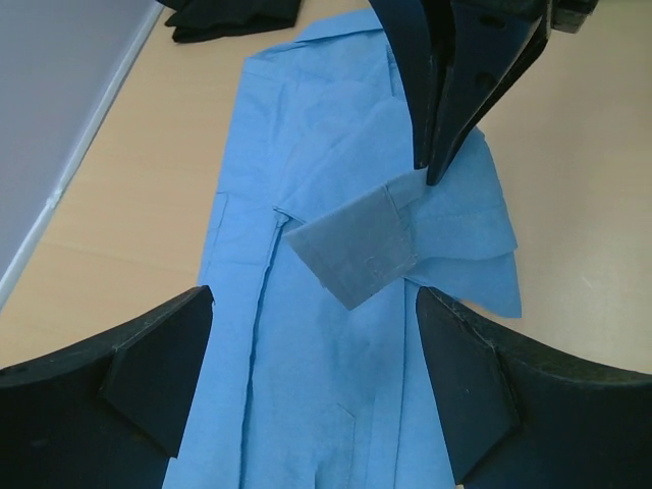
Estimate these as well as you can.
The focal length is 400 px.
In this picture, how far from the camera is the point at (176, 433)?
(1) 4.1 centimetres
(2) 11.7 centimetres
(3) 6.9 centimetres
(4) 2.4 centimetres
2
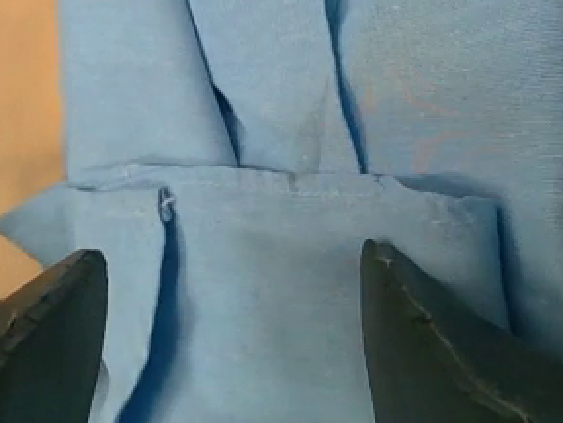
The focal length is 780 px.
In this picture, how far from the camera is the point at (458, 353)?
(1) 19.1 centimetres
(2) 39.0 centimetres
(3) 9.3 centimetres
3
